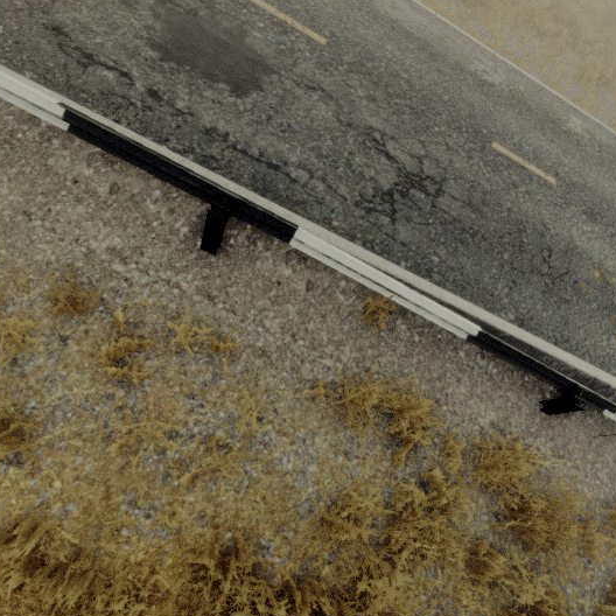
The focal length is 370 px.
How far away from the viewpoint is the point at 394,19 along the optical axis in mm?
7496

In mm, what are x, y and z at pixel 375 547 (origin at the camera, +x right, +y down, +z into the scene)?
(682, 2414, 3749)

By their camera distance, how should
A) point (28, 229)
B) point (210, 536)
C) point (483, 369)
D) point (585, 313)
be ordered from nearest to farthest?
point (210, 536)
point (28, 229)
point (483, 369)
point (585, 313)

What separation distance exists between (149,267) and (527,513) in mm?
4978

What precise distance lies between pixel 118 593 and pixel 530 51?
13.1m

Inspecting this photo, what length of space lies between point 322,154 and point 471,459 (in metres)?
4.49

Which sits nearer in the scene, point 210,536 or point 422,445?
point 210,536

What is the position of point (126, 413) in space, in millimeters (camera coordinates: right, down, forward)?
(-1667, 975, 3527)

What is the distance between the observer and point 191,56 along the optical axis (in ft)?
17.1

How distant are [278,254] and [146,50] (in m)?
3.27

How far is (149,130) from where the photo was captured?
4.61m

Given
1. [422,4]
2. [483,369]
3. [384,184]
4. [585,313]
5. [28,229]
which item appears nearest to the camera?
[28,229]

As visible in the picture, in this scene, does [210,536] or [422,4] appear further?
[422,4]

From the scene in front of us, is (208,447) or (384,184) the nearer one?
(208,447)

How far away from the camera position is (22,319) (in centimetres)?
356

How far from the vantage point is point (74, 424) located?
11.1 feet

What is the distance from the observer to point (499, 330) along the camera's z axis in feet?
17.2

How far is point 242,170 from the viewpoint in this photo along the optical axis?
4.81 m

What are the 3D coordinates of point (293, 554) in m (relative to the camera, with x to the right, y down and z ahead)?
(-0.13, 2.32, 3.53)

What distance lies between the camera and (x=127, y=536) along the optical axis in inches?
128

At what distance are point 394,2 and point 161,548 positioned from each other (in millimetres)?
10126

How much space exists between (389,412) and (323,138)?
393cm

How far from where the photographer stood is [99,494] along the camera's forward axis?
3266mm
